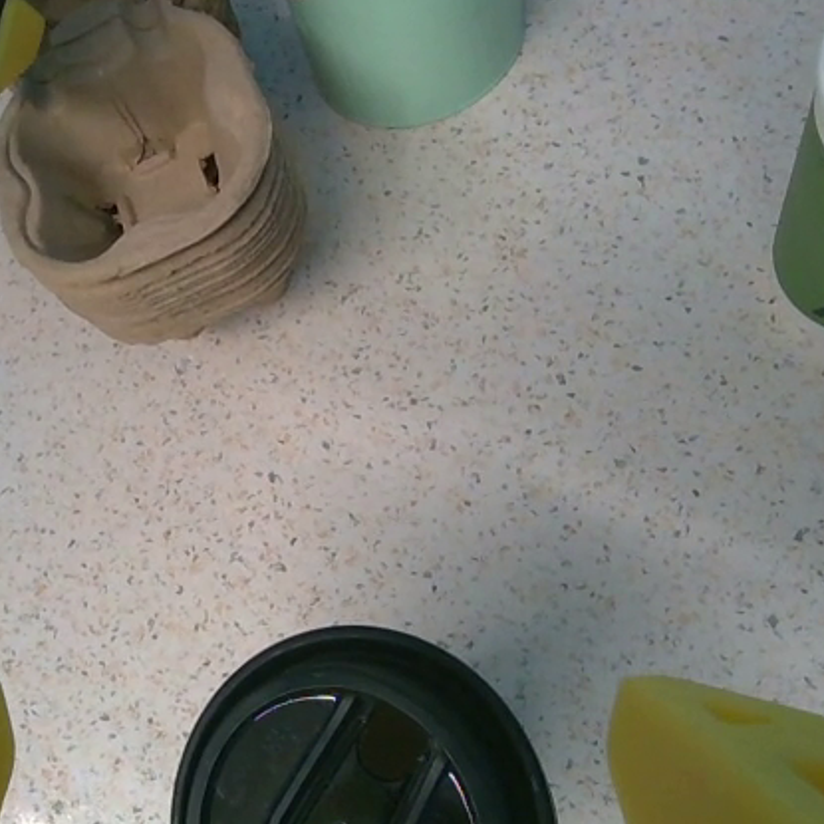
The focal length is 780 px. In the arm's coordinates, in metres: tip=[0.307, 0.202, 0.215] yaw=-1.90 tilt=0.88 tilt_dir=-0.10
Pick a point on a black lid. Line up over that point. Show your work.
Black lid: pixel (358, 765)
Going straight down, the gripper lands at: (410, 727)
Error right in the picture: about -0.013 m
Error up in the picture: about -0.008 m
Picture right, in the arm's axes = (cos(yaw), sin(yaw)) = (cos(-1.90), sin(-1.90)) = (-0.323, -0.946)
Picture up, in the arm's axes = (-sin(yaw), cos(yaw)) = (0.946, -0.323)
Move = error right * picture right + error up * picture up = -0.013 * (-0.323, -0.946) + (-0.008) * (0.946, -0.323) = (-0.003, 0.015) m
Goal = tip + move = (0.307, 0.202) + (-0.003, 0.015) = (0.304, 0.217) m
Distance to move = sqrt((-0.003)^2 + 0.015^2) = 0.015 m
Already lined up (within 0.02 m)? 0.015 < 0.02, so yes
